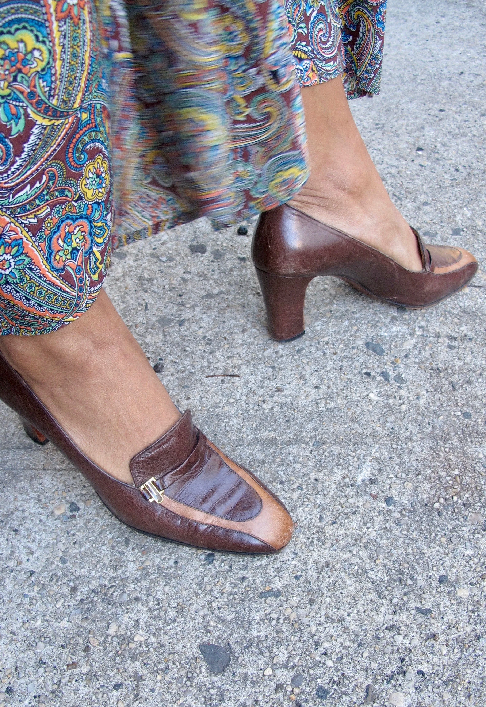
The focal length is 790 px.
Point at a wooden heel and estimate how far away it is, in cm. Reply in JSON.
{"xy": [283, 304], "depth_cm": 82.8}
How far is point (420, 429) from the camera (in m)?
0.771
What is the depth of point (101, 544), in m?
0.709
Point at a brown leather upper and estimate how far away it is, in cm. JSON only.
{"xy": [356, 260], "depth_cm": 82.4}
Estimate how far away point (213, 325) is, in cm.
89.4
